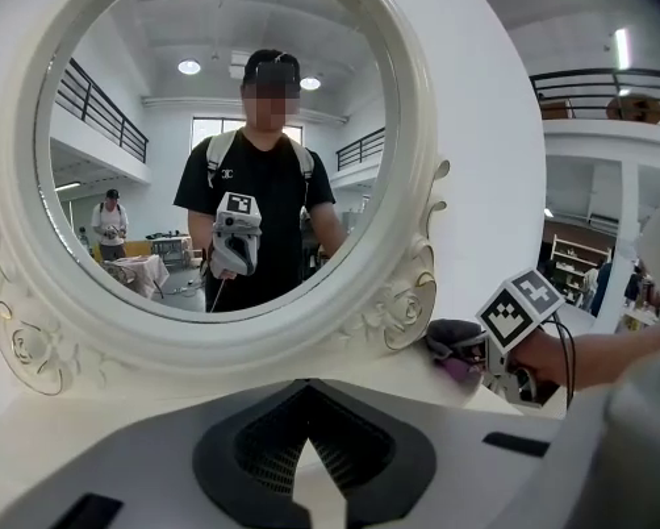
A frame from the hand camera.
What's the extra depth of the cloth at (452, 341) beyond the spot at (208, 413) in meters? That's about 0.256m.
Is the spot at (140, 228) located more distant from the camera compared to the spot at (345, 203)? no
distance from camera to the spot at (229, 377) in meters? About 0.191m from the camera.
